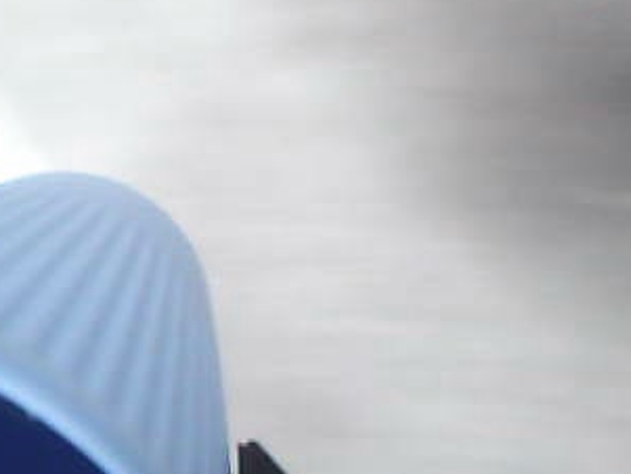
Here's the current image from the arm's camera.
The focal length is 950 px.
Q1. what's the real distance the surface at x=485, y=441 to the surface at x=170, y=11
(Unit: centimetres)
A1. About 19.3 cm.

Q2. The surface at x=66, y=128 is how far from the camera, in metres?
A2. About 0.391 m.

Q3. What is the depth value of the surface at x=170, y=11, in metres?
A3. About 0.351 m.

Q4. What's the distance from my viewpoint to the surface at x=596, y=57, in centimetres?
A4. About 24.7 cm.

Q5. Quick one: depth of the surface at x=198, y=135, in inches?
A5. About 13.3 in.

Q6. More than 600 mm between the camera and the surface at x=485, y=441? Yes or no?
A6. No.

